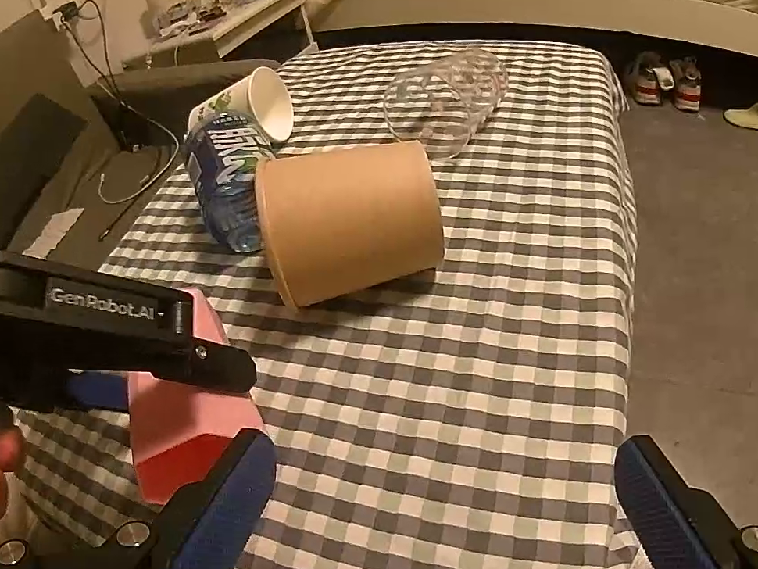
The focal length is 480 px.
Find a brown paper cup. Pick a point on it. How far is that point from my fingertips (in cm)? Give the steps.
Where the fingertips would meet: pixel (449, 438), depth ≈ 12.9 cm
Brown paper cup: pixel (353, 219), depth ≈ 22.7 cm
Forward = object depth − fingertip depth = 22.7 − 12.9 = 9.8 cm
Right of the fingertips ≈ -4.5 cm
Down from the fingertips ≈ -7.8 cm
Straight-line distance = √(forward² + right² + down²) = √(9.8² + (-4.5)² + (-7.8)²) = 13.3 cm
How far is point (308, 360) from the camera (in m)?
0.255
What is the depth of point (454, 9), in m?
1.255
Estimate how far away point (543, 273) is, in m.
0.273
